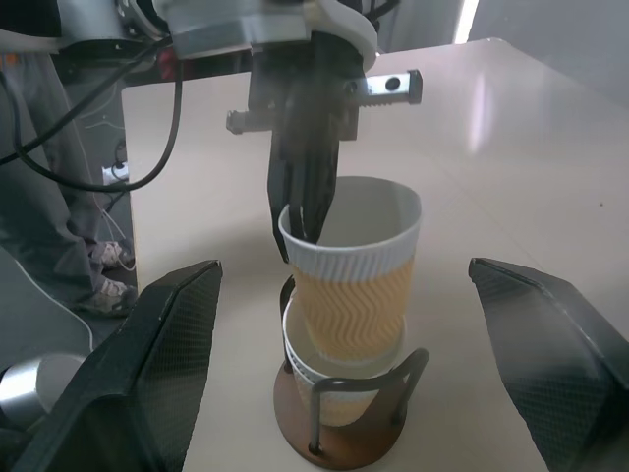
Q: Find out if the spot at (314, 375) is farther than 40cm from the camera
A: No
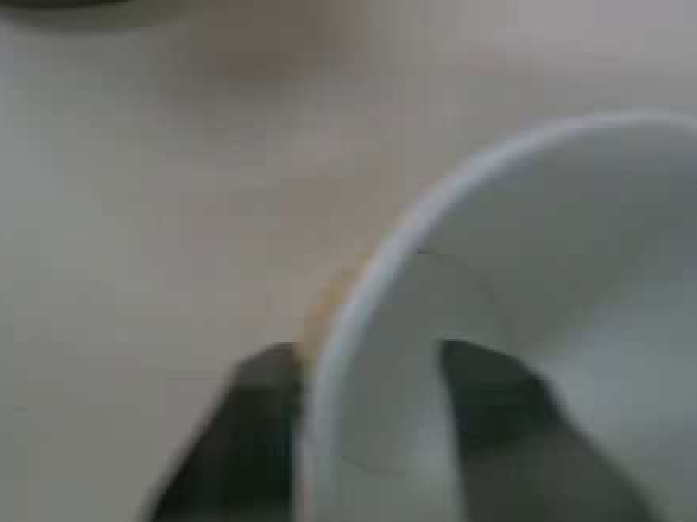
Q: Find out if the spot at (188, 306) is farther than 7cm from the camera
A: Yes
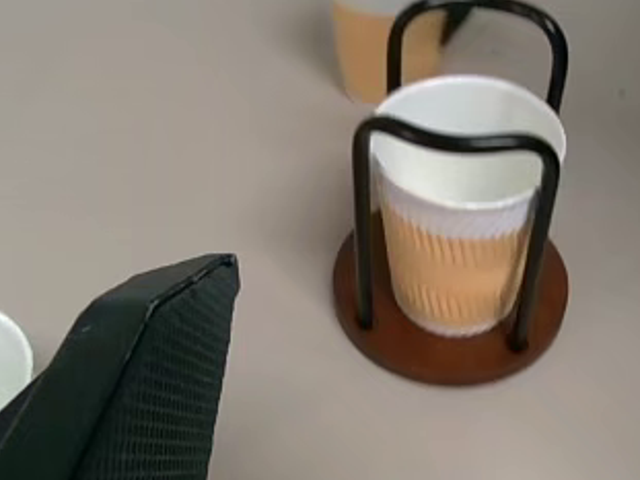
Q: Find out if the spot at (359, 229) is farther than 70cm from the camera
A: No
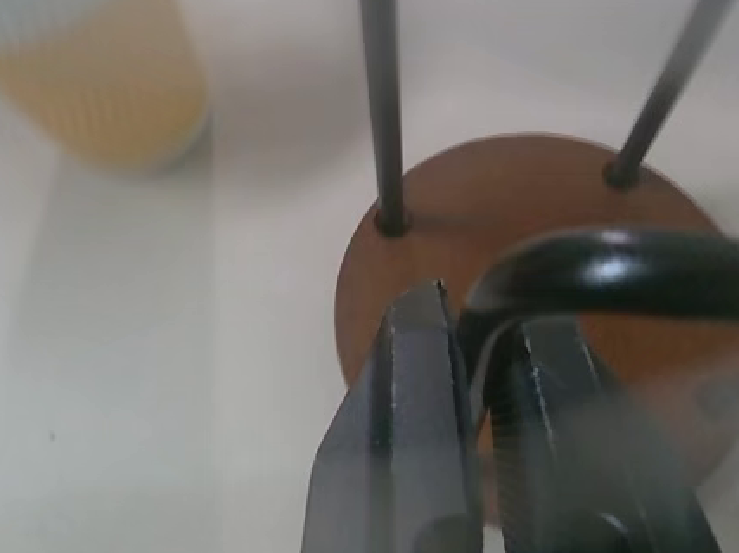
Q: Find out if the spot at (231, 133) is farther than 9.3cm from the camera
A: Yes
